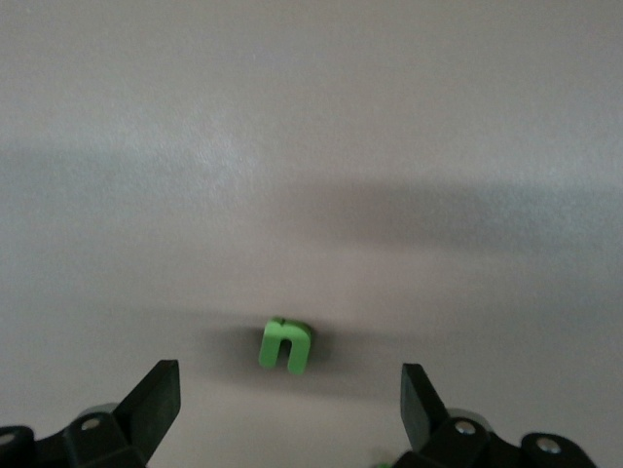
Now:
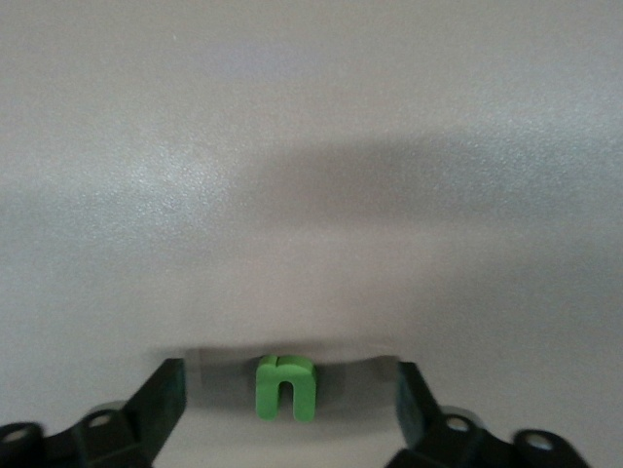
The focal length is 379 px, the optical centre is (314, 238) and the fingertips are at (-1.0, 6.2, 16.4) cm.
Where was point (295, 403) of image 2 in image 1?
[291, 358]
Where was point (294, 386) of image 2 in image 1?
[293, 344]
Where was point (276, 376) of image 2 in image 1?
[281, 333]
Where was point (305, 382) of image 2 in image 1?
[302, 342]
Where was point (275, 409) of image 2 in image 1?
[275, 360]
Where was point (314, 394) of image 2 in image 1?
[308, 353]
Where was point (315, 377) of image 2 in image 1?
[310, 340]
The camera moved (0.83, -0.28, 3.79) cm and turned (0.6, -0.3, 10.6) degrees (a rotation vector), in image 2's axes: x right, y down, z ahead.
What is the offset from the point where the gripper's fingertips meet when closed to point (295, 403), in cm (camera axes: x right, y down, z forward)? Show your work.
Match in image 1: (291, 358)
Lens distortion: small
With the camera's turn undone = (291, 358) rotated by (-0.6, 0.3, -10.6) degrees = (316, 364)
Shift in y = 364 − 403 = -39 px
Pixels from centre = 364 − 238 = 126 px
Depth = (focal length × move down − pixels from centre × move ahead) / shift = (379 × (-0.28) − 126 × 3.79) / (-39) = (-106.12 − 477.54) / (-39) = -583.66 / (-39) = 15.0 cm
Right of the camera = (x − centre x) × depth / focal length = (295 − 314) × 15.0 / 379 = -0.8 cm
Down from the camera = (y − centre y) × depth / focal length = (403 − 238) × 15.0 / 379 = 6.5 cm
From the fingertips = (right, down, depth) − fingertips = (-0.8, 6.5, 15.0) − (-1.0, 6.2, 16.4) = (0.2, 0.3, -1.4) cm
Would the fingertips close on that exact spot? yes
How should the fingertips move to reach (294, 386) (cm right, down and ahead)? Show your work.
Match in image 1: (293, 344)
Lens distortion: small
With the camera's turn undone = (293, 344) rotated by (-0.6, 0.3, -10.6) degrees = (315, 350)
Shift in y = 350 − 386 = -36 px
Pixels from centre = 350 − 238 = 112 px
Depth = (focal length × move down − pixels from centre × move ahead) / shift = (379 × (-0.28) − 112 × 3.79) / (-36) = (-106.12 − 424.48) / (-36) = -530.6 / (-36) = 14.7 cm
Right of the camera = (x − centre x) × depth / focal length = (294 − 314) × 14.7 / 379 = -0.8 cm
Down from the camera = (y − centre y) × depth / focal length = (386 − 238) × 14.7 / 379 = 5.7 cm
From the fingertips = (right, down, depth) − fingertips = (-0.8, 5.7, 14.7) − (-1.0, 6.2, 16.4) = (0.2, -0.5, -1.7) cm
Would the fingertips close on that exact spot? yes
